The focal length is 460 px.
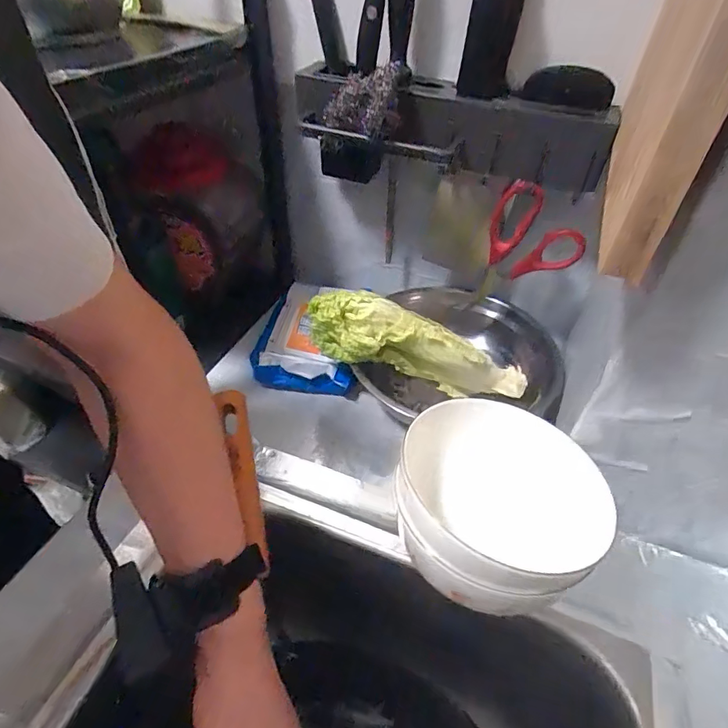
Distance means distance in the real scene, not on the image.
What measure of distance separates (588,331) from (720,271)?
0.312m

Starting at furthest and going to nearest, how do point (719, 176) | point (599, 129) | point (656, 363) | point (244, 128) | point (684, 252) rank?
point (244, 128)
point (599, 129)
point (656, 363)
point (684, 252)
point (719, 176)

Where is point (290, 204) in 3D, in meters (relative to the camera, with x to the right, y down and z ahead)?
(-0.096, -0.209, 0.609)

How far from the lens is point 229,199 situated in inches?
24.31

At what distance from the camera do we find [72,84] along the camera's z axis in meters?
0.334

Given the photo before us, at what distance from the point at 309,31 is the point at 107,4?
0.185m

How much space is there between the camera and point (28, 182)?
23.4 cm

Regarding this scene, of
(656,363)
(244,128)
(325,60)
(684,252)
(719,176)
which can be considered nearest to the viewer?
(719,176)

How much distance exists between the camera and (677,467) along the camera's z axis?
345 mm

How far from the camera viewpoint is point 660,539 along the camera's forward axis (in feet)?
1.315

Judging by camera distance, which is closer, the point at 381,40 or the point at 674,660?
the point at 674,660

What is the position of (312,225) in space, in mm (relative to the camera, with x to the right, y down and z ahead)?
(-70, -186, 622)

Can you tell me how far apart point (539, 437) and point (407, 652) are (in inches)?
8.68

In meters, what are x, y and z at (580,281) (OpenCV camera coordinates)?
(0.249, -0.095, 0.534)

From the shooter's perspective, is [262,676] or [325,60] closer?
[262,676]

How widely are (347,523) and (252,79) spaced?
47.9 centimetres

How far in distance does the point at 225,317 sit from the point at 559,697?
51.1 centimetres

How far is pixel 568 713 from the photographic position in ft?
1.163

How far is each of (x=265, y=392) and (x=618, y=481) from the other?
36.1cm

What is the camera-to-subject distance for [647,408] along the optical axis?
1.061 ft

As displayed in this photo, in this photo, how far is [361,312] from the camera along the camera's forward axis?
45.7 centimetres

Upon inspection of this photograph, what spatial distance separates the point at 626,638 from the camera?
1.149ft
